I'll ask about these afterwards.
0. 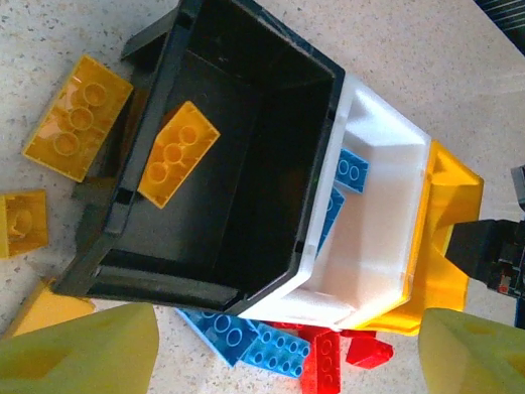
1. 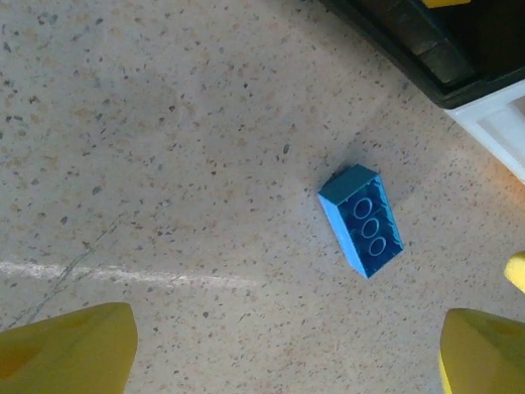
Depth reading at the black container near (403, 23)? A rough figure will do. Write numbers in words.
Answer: seventeen centimetres
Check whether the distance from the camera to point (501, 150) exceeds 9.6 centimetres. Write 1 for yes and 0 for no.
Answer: 1
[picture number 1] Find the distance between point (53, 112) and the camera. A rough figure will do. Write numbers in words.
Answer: sixteen centimetres
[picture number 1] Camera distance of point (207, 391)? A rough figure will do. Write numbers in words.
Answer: twenty-five centimetres
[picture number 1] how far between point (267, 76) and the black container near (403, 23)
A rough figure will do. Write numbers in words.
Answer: seven centimetres
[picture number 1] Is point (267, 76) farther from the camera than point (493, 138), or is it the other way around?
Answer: point (493, 138)
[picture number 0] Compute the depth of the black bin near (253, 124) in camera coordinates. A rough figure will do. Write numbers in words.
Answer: thirty centimetres
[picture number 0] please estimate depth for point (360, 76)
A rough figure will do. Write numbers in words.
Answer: thirty-nine centimetres
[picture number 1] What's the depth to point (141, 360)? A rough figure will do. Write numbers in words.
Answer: twenty-two centimetres
